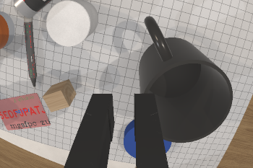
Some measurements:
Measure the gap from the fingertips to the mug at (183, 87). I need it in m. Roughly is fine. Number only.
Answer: 0.16
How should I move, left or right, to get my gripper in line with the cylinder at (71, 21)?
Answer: left
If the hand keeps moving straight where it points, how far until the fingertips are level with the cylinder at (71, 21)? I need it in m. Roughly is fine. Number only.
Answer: 0.09
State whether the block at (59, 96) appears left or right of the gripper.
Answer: left
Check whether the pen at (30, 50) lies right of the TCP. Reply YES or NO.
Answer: NO
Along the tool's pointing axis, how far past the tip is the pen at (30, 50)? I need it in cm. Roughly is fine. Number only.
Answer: 13
